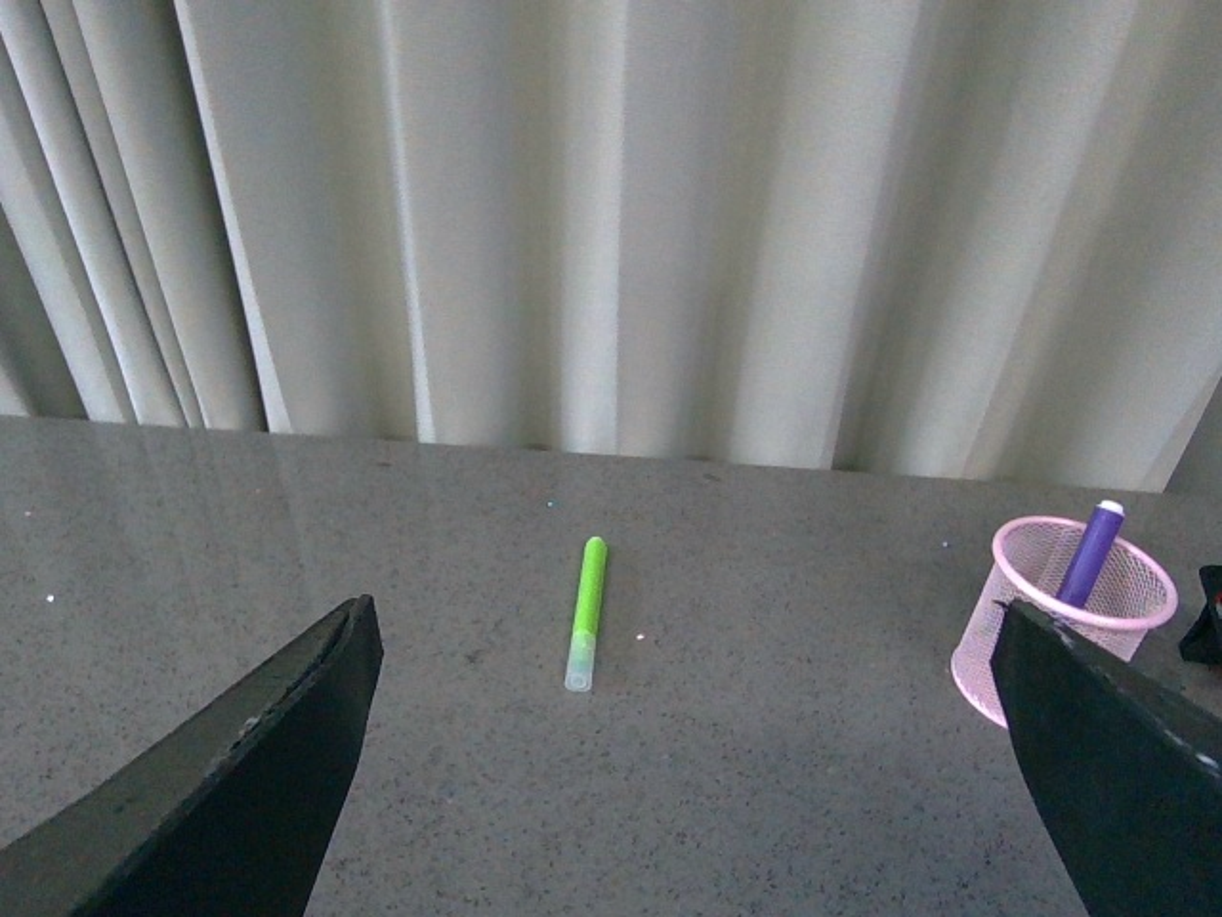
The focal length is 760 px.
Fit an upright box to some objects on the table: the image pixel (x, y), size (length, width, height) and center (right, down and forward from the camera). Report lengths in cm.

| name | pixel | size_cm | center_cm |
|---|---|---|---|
| green marker | [579, 669] | [12.5, 1.6, 1.5] | [-1.5, 9.8, 49.2] |

